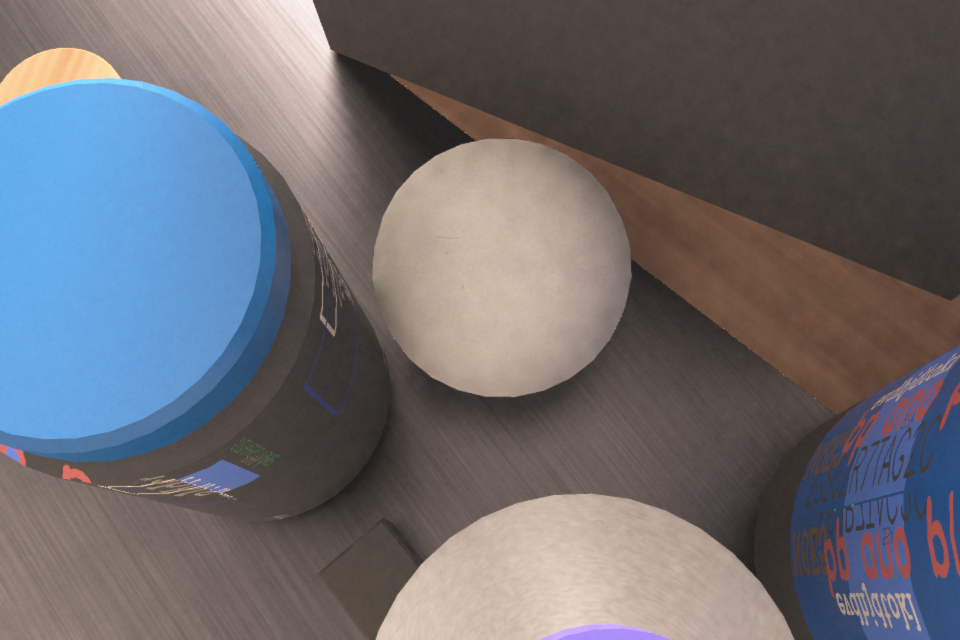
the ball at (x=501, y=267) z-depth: 233 millimeters.
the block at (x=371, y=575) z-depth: 259 millimeters.
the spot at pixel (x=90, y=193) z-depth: 172 millimeters.
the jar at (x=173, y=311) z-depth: 166 millimeters.
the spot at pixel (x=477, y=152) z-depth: 248 millimeters.
